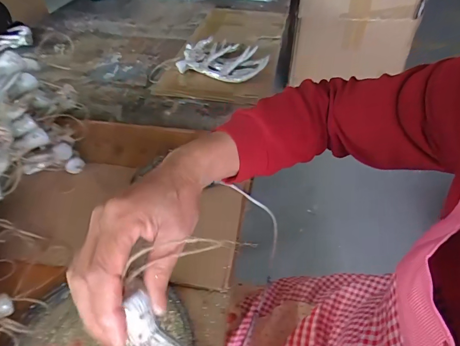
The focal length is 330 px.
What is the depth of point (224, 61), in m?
0.86
